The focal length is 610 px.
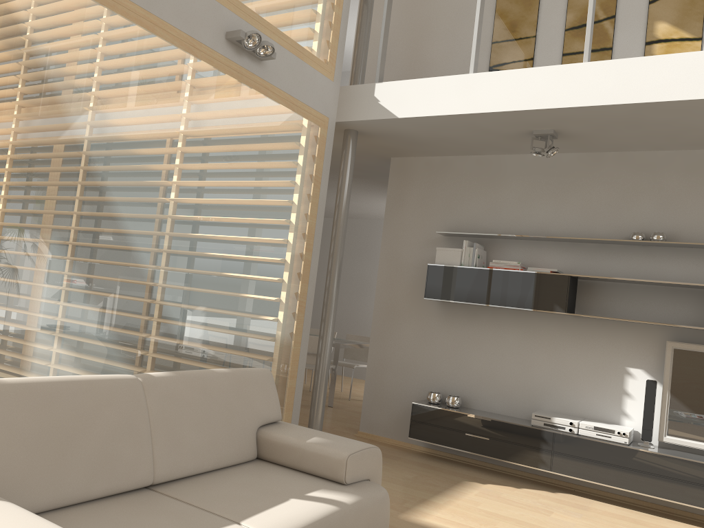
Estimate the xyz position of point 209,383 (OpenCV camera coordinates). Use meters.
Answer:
(-0.66, 0.55, 2.80)

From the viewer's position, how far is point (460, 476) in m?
4.75

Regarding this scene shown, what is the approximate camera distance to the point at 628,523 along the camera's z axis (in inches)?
160

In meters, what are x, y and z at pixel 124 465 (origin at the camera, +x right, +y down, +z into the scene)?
(-0.85, 0.76, 2.29)

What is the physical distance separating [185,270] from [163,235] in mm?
280

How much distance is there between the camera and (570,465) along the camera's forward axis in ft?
14.9

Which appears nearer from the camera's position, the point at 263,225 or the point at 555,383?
the point at 263,225

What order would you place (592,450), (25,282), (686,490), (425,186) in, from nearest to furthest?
(25,282), (686,490), (592,450), (425,186)

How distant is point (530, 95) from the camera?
419 cm

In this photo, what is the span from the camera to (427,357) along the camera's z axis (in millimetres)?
5534

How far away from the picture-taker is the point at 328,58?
4.87m

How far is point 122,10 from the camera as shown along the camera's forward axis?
10.6 feet

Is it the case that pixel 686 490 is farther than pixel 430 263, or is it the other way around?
pixel 430 263

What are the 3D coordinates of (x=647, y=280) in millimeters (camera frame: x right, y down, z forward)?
(2140, 122, 4408)

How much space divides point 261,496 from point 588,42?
3.50 metres

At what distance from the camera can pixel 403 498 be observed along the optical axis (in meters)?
4.04

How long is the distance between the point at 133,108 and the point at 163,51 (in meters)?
0.41

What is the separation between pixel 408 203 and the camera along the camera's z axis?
5.82 metres

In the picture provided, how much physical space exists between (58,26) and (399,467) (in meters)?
3.78

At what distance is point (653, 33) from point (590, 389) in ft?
9.44

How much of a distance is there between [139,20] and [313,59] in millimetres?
1639

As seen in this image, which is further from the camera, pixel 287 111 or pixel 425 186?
pixel 425 186

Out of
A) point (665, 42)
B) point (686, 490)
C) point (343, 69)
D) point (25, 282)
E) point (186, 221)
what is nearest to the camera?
point (25, 282)
